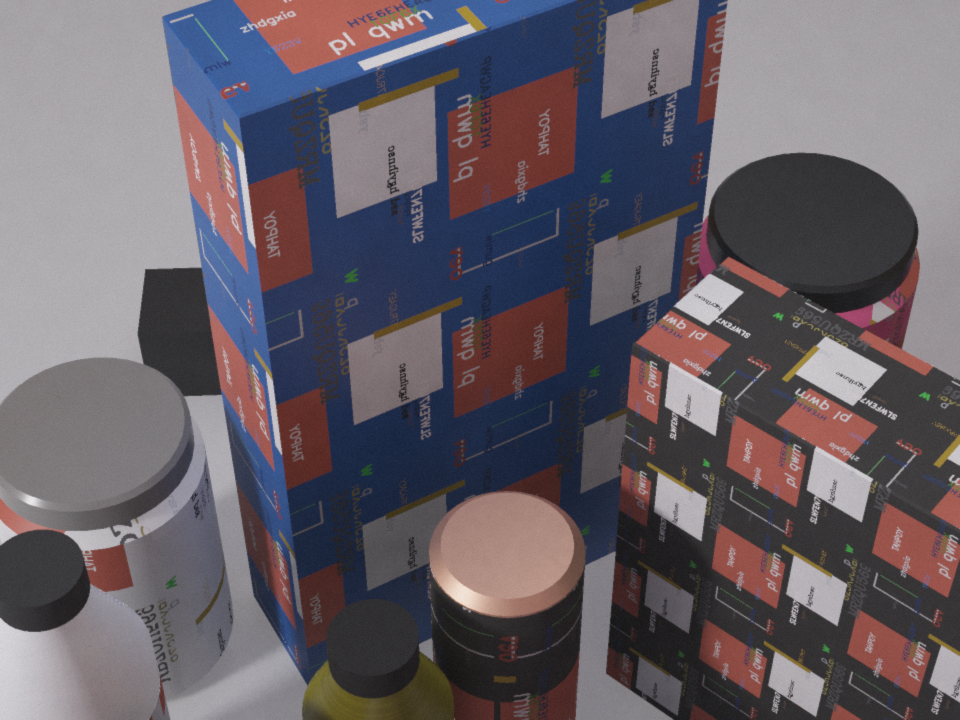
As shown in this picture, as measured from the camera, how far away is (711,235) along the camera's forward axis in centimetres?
71.7

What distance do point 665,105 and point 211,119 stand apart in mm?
156

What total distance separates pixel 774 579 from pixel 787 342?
84mm

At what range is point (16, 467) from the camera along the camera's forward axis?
650 mm

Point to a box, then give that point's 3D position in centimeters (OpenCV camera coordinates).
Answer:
(432,263), at (-1.6, -3.2, 60.2)

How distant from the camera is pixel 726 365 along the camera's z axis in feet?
1.944

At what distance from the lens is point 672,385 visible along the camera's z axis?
0.599m

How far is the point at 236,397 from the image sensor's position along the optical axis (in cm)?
65.6

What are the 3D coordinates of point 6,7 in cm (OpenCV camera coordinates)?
(-27.3, -20.3, 105.4)

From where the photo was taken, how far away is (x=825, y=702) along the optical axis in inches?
25.42

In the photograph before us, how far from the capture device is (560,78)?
0.576 m

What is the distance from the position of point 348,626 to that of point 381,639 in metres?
0.012

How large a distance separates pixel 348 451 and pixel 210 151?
13.2 cm

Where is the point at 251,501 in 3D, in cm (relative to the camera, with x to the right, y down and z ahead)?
(-8.7, 5.4, 69.9)

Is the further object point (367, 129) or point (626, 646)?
point (626, 646)

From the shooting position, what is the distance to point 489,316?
63.5cm

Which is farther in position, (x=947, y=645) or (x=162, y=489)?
(x=162, y=489)

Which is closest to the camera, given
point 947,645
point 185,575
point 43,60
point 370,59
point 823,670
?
point 370,59
